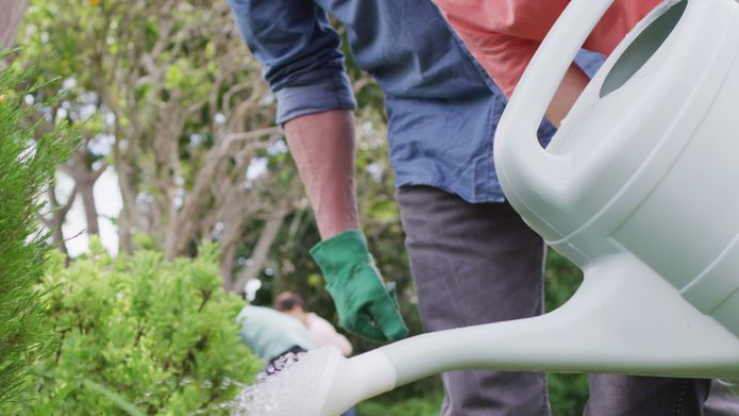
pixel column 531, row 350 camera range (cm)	211.4
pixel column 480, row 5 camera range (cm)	231.4
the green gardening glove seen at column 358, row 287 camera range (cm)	280.9
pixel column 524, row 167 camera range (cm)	214.9
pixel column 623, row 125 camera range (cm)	209.7
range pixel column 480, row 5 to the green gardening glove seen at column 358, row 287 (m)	0.636
